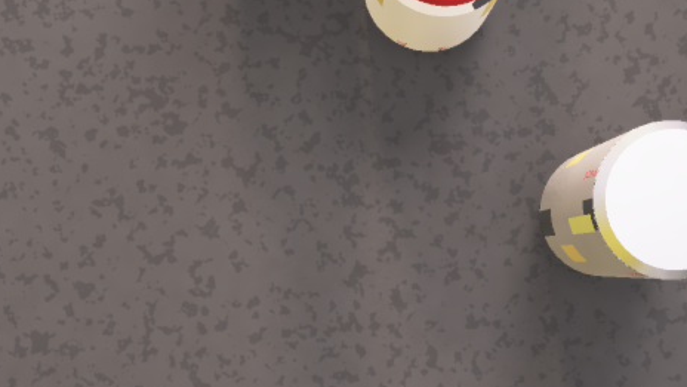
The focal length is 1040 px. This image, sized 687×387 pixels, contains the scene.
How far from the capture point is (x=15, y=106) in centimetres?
54.5

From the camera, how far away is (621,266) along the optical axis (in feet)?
1.43

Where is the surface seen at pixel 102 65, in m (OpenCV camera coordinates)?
(-0.124, -0.065, 0.547)

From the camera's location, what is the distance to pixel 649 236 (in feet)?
1.38

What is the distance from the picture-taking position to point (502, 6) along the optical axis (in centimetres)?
55.0

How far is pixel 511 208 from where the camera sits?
54.3 centimetres

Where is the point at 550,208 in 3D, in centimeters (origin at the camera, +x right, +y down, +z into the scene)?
(10.3, 0.7, 51.3)

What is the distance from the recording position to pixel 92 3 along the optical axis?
54.9cm

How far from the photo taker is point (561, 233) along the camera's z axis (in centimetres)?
49.5

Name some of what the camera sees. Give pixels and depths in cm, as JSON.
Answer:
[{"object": "can", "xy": [647, 203], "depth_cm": 42.1}]

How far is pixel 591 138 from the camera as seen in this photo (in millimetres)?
546
